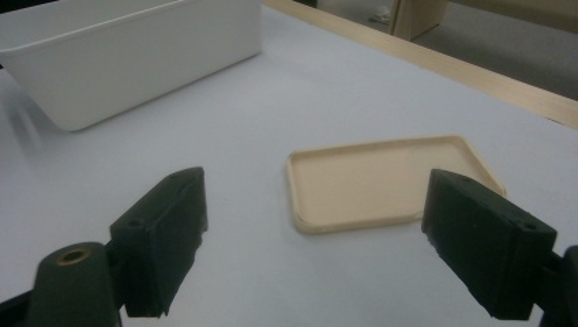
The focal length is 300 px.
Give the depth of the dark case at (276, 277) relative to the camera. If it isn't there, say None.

None

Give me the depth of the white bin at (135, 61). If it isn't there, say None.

30.5 centimetres.

